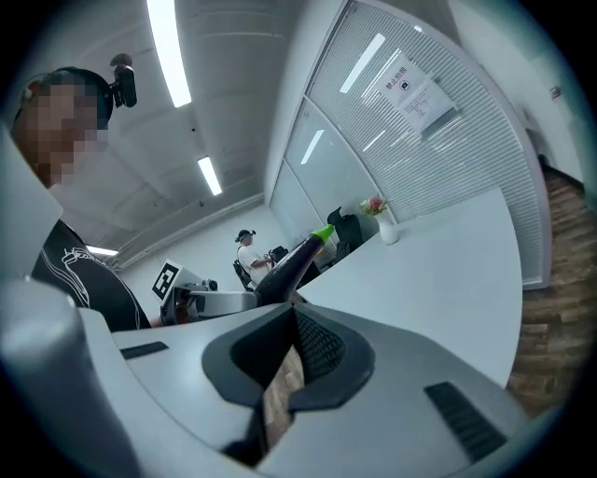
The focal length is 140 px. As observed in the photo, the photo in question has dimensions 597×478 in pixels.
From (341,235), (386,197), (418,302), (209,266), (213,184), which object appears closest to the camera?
(418,302)

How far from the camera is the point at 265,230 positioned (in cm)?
438.0

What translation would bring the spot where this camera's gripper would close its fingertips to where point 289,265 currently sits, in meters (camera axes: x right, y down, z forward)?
(-0.003, -0.016, 0.068)

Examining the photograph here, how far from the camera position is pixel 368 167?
113.5 cm

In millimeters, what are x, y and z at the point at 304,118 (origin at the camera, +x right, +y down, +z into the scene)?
(89, -1479, 1468)

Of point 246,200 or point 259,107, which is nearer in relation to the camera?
point 259,107

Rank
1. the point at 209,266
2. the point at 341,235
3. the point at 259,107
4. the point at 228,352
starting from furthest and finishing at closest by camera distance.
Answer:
the point at 209,266, the point at 259,107, the point at 341,235, the point at 228,352

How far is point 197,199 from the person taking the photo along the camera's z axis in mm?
3916

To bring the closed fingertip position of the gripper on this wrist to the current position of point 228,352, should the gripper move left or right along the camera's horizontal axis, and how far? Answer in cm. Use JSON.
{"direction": "left", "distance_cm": 2.6}

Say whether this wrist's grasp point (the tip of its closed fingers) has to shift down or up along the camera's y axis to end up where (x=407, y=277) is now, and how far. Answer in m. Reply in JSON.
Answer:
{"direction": "down", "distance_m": 0.098}

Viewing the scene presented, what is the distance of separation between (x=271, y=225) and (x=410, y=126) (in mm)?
4142

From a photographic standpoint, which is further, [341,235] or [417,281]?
[341,235]

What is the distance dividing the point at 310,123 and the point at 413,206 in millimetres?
1467

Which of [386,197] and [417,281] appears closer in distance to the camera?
[417,281]

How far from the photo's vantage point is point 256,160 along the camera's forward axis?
3.518 metres

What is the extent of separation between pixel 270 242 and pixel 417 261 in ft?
13.416

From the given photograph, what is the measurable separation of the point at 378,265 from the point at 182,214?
205.20 inches

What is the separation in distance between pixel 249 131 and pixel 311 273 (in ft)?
11.308

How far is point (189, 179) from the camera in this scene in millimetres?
3086

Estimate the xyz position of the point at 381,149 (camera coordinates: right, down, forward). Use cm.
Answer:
(68.6, -70.6, 95.3)

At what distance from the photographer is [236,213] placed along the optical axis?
14.109ft

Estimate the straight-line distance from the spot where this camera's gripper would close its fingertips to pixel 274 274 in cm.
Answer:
6.8

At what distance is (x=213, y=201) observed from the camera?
13.328 ft

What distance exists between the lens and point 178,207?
371.5cm

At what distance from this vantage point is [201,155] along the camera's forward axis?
2661 mm

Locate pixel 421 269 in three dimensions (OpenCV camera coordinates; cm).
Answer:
(44.4, 12.1, 40.4)

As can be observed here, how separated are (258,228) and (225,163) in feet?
6.943
